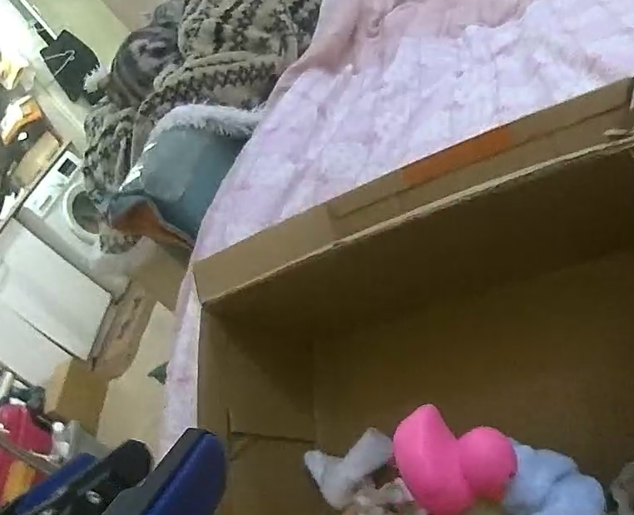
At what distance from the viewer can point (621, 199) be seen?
0.203 meters

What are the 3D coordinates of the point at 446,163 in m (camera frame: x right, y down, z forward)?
(0.102, -0.077, 0.400)

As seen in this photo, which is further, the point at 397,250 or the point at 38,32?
the point at 38,32

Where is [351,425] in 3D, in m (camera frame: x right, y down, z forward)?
(0.022, 0.118, 0.348)

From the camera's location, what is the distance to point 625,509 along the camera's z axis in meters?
0.188

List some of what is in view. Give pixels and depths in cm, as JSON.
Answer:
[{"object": "patterned fleece blanket", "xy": [220, 47], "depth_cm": 88.5}, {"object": "open cardboard box", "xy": [446, 246], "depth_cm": 25.7}, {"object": "light blue fluffy cloth", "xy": [554, 511], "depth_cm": 17.6}, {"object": "pink heart-shaped soft toy", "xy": [449, 458], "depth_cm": 18.2}]

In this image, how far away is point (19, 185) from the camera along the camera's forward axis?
106.59 inches

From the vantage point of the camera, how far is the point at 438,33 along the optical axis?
0.856 meters

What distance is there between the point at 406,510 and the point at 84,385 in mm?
2229

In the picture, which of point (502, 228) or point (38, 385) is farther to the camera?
point (38, 385)

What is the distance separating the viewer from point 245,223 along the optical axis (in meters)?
0.628

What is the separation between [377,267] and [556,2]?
2.187 feet

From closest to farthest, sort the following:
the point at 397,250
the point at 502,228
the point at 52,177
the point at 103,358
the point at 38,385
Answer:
the point at 502,228 < the point at 397,250 < the point at 38,385 < the point at 103,358 < the point at 52,177

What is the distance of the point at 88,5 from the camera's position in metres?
3.140

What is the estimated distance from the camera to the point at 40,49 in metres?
2.829

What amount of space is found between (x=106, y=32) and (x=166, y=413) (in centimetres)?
347.9

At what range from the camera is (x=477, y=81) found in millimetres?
649

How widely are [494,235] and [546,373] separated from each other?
88 millimetres
